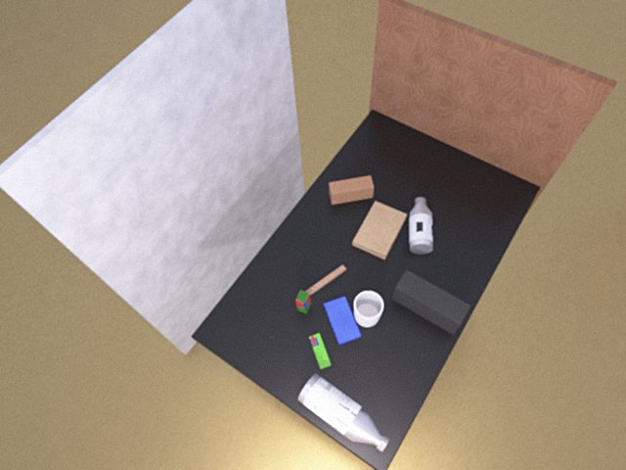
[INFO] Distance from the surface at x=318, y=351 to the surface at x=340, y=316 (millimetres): 98
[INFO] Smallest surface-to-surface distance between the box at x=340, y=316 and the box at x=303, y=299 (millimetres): 33
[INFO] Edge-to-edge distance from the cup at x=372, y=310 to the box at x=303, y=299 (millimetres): 106
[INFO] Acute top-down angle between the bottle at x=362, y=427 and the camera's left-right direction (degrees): 36
